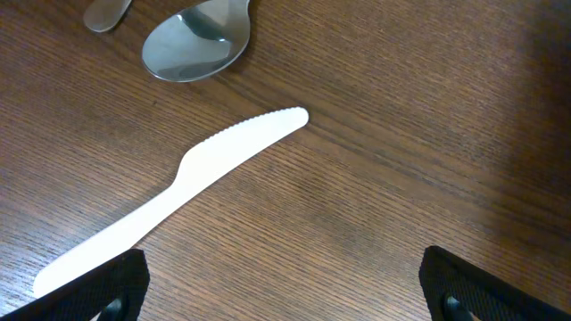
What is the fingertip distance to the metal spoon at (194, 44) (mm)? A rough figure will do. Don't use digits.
one hundred nineteen millimetres
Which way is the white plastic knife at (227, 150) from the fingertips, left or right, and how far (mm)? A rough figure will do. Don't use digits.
left thirty-two millimetres
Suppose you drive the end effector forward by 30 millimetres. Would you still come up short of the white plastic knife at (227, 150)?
yes
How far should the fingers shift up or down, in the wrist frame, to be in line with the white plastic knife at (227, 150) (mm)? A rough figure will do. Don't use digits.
up seven millimetres
